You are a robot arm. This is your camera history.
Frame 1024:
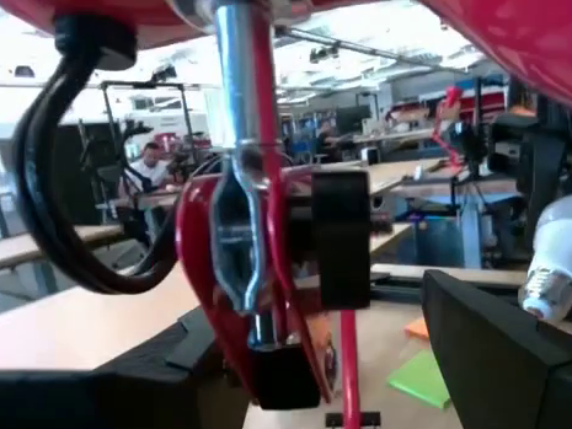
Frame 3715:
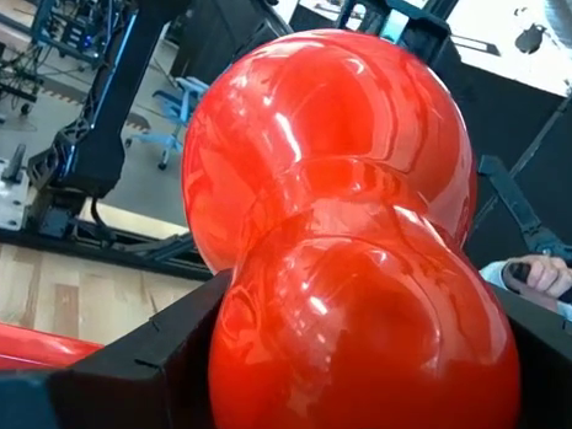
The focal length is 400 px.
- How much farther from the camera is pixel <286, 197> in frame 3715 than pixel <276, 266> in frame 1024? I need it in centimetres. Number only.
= 2.9
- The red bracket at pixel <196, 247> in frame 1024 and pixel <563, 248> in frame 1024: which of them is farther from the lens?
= pixel <563, 248> in frame 1024
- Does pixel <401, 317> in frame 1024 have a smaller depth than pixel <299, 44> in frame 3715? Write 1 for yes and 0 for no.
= 0
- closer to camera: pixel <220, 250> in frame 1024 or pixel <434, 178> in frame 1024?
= pixel <220, 250> in frame 1024
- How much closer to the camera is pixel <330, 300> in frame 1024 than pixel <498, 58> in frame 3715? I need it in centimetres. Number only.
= 335.9
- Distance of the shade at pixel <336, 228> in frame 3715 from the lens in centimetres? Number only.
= 7.5
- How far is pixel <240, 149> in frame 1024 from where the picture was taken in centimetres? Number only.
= 6.9
